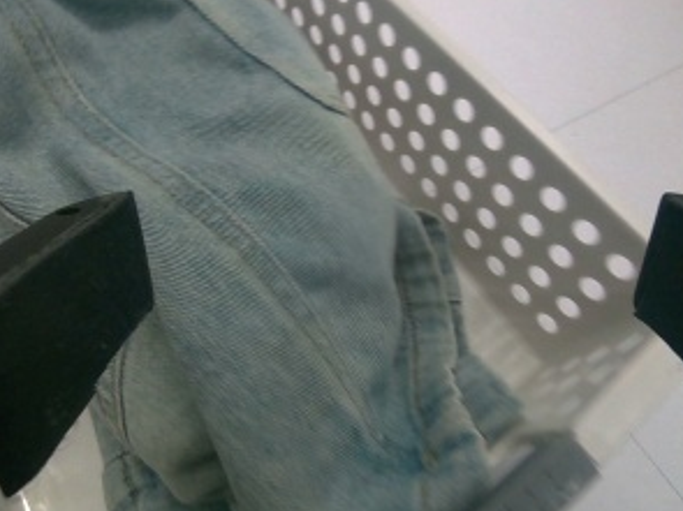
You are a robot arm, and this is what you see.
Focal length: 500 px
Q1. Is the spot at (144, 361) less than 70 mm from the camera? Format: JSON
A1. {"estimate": false}

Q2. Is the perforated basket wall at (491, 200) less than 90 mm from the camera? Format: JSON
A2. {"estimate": false}

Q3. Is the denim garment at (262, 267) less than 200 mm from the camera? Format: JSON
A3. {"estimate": true}

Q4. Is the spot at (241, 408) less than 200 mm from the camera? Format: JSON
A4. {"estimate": true}

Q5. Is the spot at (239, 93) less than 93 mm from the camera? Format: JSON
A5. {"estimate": false}

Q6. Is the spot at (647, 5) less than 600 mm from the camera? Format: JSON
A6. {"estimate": true}

